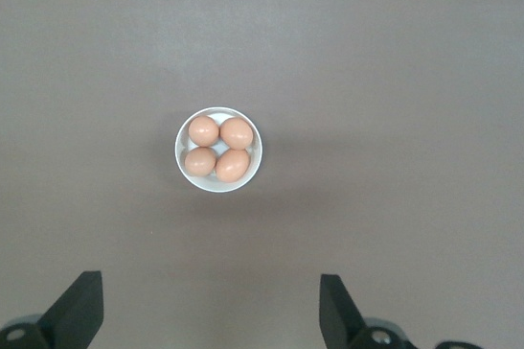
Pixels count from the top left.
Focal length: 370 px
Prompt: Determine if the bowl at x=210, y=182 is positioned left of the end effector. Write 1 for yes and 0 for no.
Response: 1

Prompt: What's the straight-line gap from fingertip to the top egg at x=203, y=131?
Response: ~34.7 cm

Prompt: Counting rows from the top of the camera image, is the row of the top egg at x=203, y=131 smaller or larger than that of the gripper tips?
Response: smaller

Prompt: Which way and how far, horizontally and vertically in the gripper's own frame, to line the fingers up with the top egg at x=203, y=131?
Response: left by 3.4 cm, up by 4.2 cm

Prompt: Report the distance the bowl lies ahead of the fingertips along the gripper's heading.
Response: ~36.3 cm

